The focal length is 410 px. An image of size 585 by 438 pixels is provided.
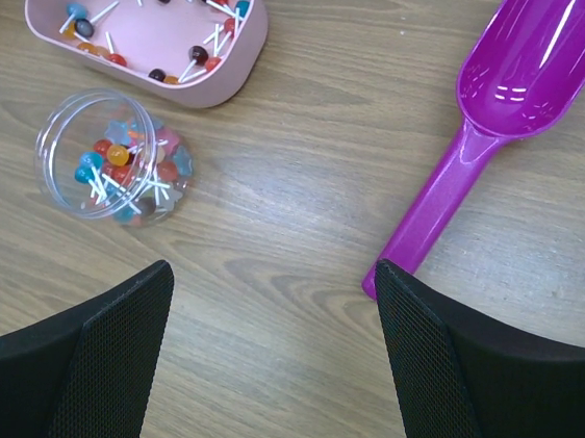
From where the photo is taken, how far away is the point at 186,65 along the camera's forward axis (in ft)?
1.033

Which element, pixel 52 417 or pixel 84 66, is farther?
pixel 84 66

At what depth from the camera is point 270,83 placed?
11.72 inches

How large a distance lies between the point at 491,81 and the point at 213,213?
0.198m

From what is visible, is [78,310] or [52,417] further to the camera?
[78,310]

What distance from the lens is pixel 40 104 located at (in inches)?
13.69

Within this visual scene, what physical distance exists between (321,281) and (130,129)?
0.172m

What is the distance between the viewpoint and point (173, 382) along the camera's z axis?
0.282 meters

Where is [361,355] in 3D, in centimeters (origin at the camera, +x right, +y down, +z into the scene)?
(4.3, 8.5, 25.5)

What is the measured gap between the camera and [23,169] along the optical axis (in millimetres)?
342

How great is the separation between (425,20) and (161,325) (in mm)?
260

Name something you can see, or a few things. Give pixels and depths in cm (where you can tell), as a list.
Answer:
- pink tray (218, 77): 26.8 cm
- jar (78, 133)

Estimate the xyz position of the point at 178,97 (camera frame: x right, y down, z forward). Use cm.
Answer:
(-7.9, -8.5, 28.2)

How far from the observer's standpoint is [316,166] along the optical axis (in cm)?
28.0

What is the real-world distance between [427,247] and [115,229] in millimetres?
227

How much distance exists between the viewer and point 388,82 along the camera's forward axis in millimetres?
277

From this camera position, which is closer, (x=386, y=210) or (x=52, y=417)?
(x=52, y=417)

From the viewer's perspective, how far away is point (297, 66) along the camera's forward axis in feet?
0.967
